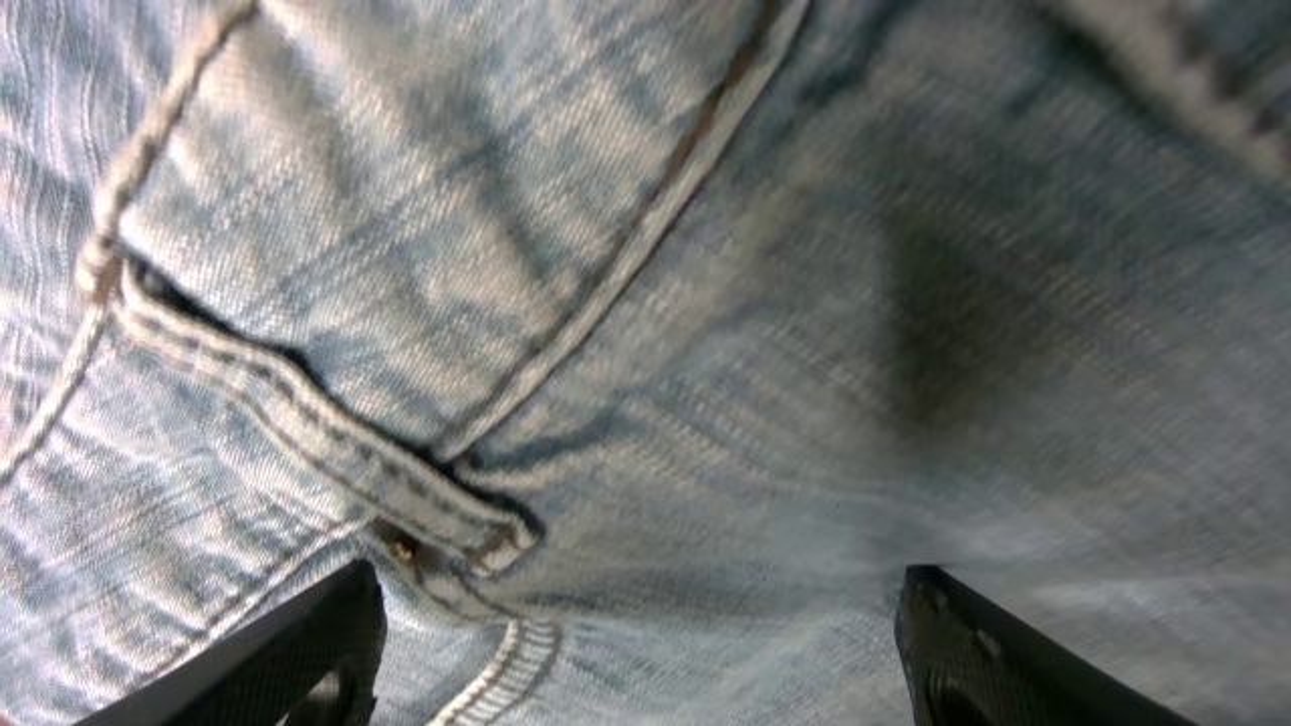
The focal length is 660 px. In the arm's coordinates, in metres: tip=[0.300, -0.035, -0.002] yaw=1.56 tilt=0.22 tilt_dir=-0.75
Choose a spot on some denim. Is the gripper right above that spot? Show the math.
Denim: at (652, 313)
Where the gripper would land: (641, 582)
Gap right in the picture: about 0.001 m
Gap up in the picture: about 0.046 m
Picture right, in the arm's axes = (cos(yaw), sin(yaw)) = (cos(1.56), sin(1.56)) = (0.011, 1.000)
Picture up, in the arm's axes = (-sin(yaw), cos(yaw)) = (-1.000, 0.011)
Move = gap right * picture right + gap up * picture up = 0.001 * (0.011, 1.000) + 0.046 * (-1.000, 0.011) = (-0.046, 0.002) m
New position = tip + move = (0.300, -0.035) + (-0.046, 0.002) = (0.254, -0.033) m
Length of the move = sqrt((-0.046)^2 + 0.002^2) = 0.046 m
Lined up (within 0.02 m)? 0.046 >= 0.02, so no
